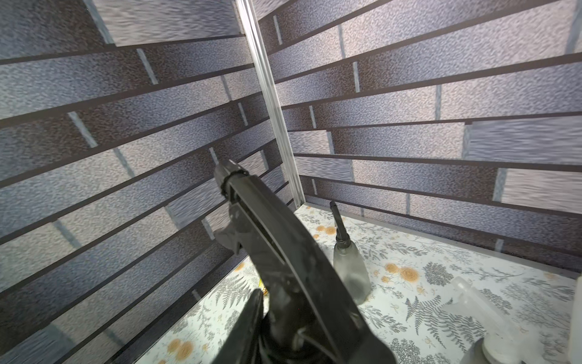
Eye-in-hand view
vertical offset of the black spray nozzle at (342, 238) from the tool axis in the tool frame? down 7.6 inches
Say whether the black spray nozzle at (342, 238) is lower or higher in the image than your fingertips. higher
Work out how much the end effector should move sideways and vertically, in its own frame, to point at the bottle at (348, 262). right 4.5 inches; down 9.6 inches
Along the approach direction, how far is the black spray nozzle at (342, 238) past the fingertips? about 10.5 inches
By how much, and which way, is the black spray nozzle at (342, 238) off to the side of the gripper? right 3.8 inches
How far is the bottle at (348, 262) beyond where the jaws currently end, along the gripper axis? about 10.1 inches
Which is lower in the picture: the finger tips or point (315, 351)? point (315, 351)
